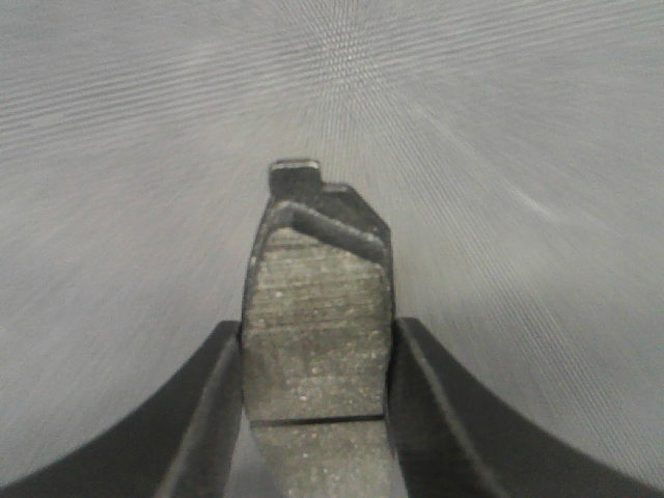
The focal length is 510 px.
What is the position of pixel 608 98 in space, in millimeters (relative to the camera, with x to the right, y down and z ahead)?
(95, -42, 169)

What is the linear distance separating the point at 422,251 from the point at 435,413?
0.298 feet

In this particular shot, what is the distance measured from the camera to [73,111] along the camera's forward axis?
0.17 m

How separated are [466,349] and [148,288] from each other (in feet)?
0.35

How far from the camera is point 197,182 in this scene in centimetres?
17.2

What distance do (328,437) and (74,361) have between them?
0.10 m

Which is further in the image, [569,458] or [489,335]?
[489,335]

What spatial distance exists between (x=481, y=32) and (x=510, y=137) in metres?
0.04

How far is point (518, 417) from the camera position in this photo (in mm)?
81

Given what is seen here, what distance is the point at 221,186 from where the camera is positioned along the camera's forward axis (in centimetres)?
17.2

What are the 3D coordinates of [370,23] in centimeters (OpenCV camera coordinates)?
(1.7, -6.8, 17.1)

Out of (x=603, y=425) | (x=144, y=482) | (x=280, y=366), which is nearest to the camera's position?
(x=144, y=482)

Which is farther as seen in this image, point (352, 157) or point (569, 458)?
point (352, 157)

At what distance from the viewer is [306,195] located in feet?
0.34

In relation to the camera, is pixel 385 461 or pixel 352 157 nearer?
pixel 385 461

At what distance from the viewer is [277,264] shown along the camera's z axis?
10.4cm

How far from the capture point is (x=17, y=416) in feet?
0.57

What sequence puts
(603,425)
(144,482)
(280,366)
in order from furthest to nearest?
1. (603,425)
2. (280,366)
3. (144,482)

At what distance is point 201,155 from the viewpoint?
172 millimetres

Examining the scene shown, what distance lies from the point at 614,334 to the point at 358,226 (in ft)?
0.38

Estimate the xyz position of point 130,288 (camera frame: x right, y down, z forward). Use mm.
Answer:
(-63, 21, 172)

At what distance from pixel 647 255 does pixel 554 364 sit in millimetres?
47

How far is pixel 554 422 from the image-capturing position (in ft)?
0.55
